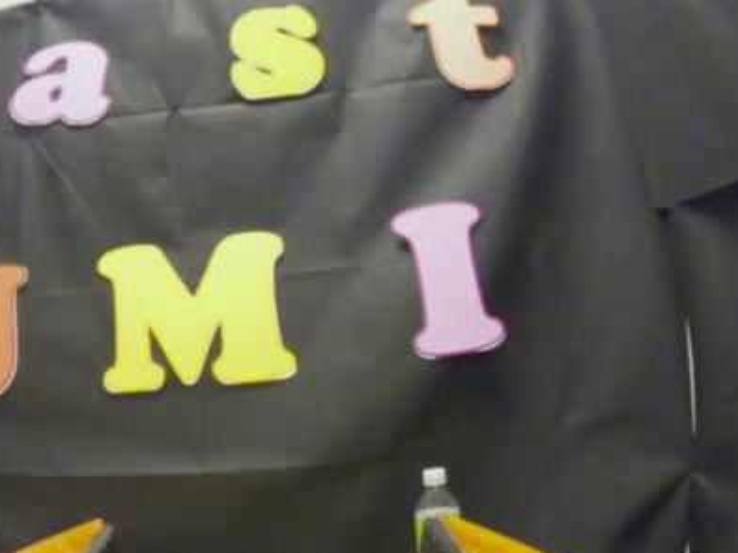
**Where along the depth axis is the spot at (198, 208), counting from the camera in centimeters? Roughly is fine.**
Estimated at 110 centimetres.

**Is the spot at (516, 81) less than 190 centimetres away from where the picture was taken?**
Yes

**In the actual world, the spot at (30, 157) is how far from the spot at (516, 81) in centimeters? Roughly is fine.**
Approximately 101 centimetres.

**between the spot at (447, 529) and the spot at (176, 469) which is further from camera**
I think the spot at (176, 469).

